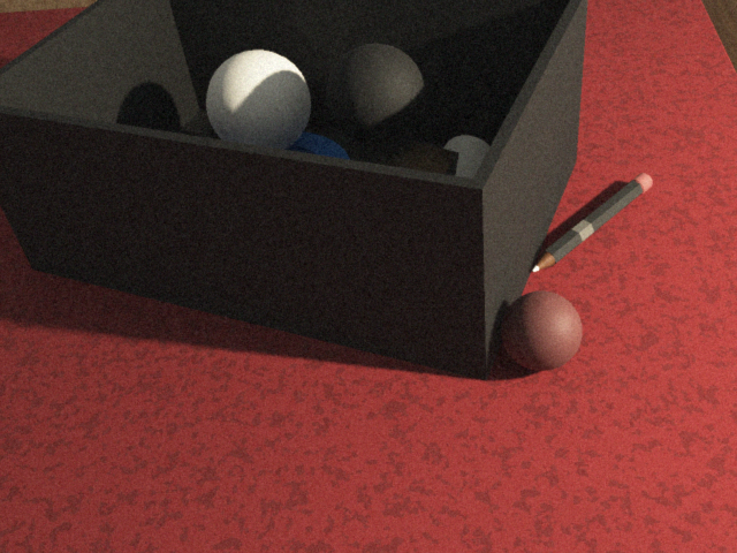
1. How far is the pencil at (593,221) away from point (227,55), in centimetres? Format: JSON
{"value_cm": 29.2}
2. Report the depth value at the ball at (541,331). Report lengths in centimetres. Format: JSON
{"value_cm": 39.4}
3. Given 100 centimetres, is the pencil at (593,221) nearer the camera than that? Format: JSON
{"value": true}
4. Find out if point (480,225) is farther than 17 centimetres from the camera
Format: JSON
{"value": true}
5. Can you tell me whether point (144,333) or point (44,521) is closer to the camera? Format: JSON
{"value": "point (44,521)"}
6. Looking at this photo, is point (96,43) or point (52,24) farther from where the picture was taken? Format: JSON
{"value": "point (52,24)"}
